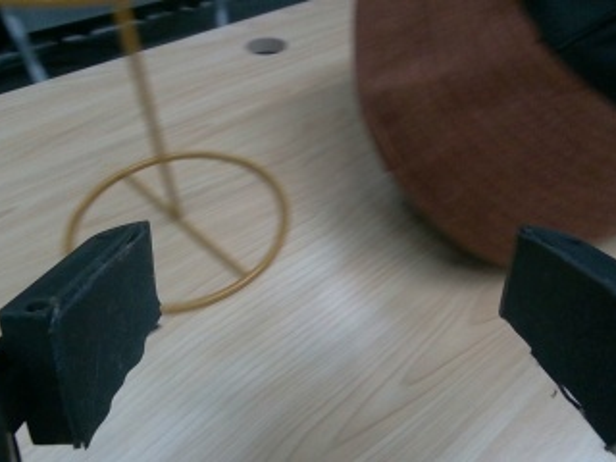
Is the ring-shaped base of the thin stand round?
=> Yes, it is round.
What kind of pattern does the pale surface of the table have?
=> It has a light wood-grain pattern.
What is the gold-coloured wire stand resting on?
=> The wire stand is resting on the table.
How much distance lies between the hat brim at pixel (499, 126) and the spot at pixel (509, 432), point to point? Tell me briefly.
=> My estimate is 0.154 m.
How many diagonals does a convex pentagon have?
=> A convex pentagon has five diagonals.
